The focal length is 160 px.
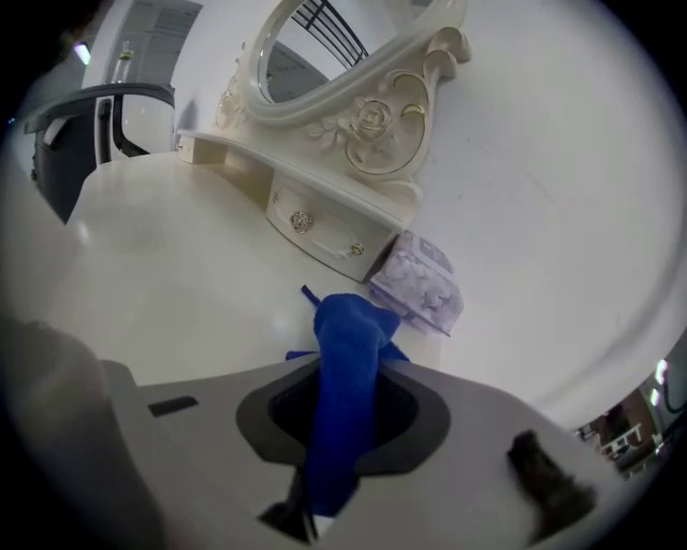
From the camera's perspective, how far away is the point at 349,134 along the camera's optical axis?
21.6 cm

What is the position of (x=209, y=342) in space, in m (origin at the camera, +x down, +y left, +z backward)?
(0.047, 0.095, -0.089)

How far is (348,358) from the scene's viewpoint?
80mm

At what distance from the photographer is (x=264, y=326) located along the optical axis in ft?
0.383

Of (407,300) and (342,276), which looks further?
(342,276)

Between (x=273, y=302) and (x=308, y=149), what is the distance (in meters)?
0.296

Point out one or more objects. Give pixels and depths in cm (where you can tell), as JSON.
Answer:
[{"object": "ornate oval mirror", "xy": [352, 61]}, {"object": "cream worktop", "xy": [162, 268]}, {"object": "pale patterned packet", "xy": [423, 283], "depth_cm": 15.3}, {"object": "bunched blue cloth", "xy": [350, 350], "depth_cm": 8.3}]

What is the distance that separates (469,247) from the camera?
0.727ft

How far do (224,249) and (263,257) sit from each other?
4.4 centimetres

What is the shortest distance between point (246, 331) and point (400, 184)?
26.3 centimetres

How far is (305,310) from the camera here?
0.466ft

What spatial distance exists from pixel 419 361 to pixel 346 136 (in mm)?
334

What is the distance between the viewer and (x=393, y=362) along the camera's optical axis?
89 mm

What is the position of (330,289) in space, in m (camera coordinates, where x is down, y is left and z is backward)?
(0.016, 0.016, -0.173)

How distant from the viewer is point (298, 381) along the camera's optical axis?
67 millimetres

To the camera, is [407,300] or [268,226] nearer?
[407,300]

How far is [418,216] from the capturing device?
0.829 ft

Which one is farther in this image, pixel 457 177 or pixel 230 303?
pixel 457 177
